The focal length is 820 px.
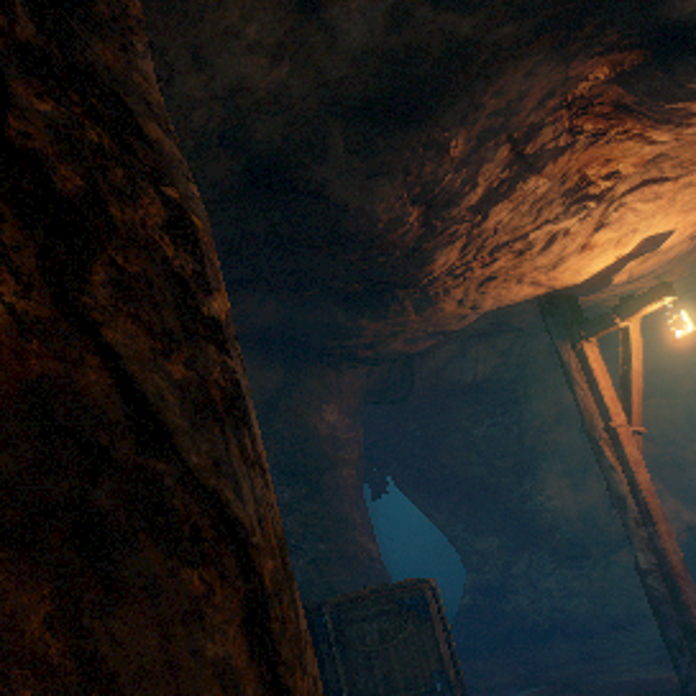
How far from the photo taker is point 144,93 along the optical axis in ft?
7.03

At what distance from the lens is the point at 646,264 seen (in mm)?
11155

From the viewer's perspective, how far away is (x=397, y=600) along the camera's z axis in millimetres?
7267

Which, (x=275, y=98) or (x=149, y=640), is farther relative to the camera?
(x=275, y=98)

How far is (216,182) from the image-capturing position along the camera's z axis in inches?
263

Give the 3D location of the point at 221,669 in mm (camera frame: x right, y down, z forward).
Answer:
(-212, 506, 1353)

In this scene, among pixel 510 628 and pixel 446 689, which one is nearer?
pixel 446 689

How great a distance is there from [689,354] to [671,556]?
30.3 ft

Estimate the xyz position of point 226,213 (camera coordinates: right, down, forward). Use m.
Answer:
(-1.12, -1.23, 7.22)

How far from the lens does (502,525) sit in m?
18.3

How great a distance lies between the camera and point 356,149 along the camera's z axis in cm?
654

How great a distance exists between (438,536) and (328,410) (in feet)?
47.4

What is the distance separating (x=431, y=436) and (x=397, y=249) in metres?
10.6

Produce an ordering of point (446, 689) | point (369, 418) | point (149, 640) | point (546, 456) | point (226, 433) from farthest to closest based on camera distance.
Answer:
point (369, 418)
point (546, 456)
point (446, 689)
point (226, 433)
point (149, 640)

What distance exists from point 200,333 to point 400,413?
16.5 m

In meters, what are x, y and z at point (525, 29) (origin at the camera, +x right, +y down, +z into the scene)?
(1.22, -2.28, 5.90)

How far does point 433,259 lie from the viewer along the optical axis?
8.09 meters

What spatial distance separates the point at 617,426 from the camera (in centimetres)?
1061

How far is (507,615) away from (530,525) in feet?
6.65

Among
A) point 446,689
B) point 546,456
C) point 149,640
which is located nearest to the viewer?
point 149,640

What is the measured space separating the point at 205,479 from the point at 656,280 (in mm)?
11549

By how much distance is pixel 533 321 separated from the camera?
14539 mm

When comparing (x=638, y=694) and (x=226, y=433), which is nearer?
(x=226, y=433)
